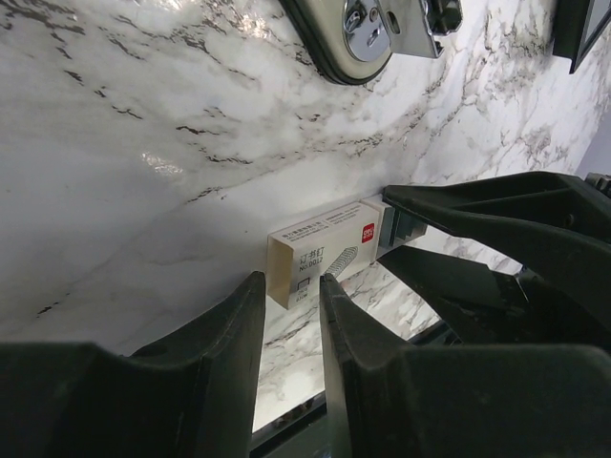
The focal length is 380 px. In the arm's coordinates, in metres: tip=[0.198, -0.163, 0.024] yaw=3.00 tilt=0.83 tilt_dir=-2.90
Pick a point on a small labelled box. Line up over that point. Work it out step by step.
Small labelled box: at (336, 242)
Where the gripper would land: (292, 280)
Offset right in the image: about 0.022 m
Offset up in the image: about 0.009 m
Image right, in the arm's axes = (cos(yaw), sin(yaw)) = (cos(3.00), sin(3.00)) = (-0.990, 0.141)
Image up, in the arm's axes = (-sin(yaw), cos(yaw)) = (-0.141, -0.990)
Move = offset right * image right + offset up * image up = 0.022 * (-0.990, 0.141) + 0.009 * (-0.141, -0.990) = (-0.023, -0.006) m
New position = tip + move = (0.198, -0.163) + (-0.023, -0.006) = (0.175, -0.169) m
Distance to move = sqrt((-0.023)^2 + (-0.006)^2) = 0.024 m
Lined up before moving (within 0.02 m)? 0.024 >= 0.02, so no
